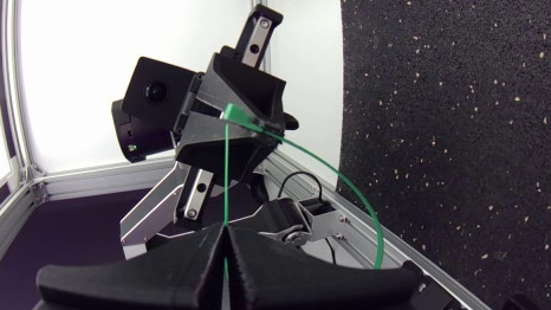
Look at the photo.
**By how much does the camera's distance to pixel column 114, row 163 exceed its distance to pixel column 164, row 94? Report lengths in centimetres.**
47.6 centimeters

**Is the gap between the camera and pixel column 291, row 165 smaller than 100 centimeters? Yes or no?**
yes

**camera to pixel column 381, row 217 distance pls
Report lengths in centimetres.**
42.0 centimeters

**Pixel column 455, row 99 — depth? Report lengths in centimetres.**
27.0 centimeters

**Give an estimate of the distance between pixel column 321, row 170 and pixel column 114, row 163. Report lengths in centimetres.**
57.3 centimeters

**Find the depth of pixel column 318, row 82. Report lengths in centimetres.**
56.4 centimeters

